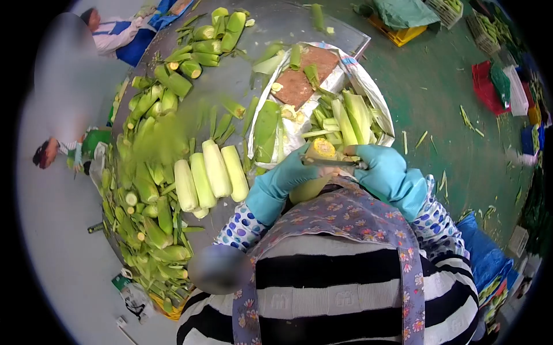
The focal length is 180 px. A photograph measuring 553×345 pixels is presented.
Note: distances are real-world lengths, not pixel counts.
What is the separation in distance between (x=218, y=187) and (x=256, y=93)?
1.119 feet

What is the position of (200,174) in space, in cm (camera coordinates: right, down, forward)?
(-27.9, 0.6, 53.1)

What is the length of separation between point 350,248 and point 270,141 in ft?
1.364

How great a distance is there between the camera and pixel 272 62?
0.512 m

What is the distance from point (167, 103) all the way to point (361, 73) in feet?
2.572

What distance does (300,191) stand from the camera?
0.405 meters

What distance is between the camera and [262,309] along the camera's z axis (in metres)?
0.139

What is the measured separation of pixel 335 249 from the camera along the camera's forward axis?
169 mm

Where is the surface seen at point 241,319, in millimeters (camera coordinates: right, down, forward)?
(-46, 153, 131)

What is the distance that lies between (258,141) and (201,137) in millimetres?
280

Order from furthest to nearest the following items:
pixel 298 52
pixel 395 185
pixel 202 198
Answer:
1. pixel 202 198
2. pixel 298 52
3. pixel 395 185

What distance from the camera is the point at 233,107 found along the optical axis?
1.886 ft

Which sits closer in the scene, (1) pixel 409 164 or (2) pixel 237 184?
(2) pixel 237 184

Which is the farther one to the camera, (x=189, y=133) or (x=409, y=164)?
(x=409, y=164)

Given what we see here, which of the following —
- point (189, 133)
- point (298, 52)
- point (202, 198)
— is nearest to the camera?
point (298, 52)

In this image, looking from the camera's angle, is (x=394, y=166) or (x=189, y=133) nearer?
(x=394, y=166)

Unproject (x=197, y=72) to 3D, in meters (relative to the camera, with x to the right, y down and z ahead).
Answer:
(-0.375, -0.417, 0.587)

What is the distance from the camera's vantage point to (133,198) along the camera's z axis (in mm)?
642

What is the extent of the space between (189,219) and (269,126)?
548 millimetres

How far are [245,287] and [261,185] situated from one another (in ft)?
0.732

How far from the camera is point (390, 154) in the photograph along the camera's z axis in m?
0.278

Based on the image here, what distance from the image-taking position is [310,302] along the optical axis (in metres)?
0.140

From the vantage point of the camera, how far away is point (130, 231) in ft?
2.645
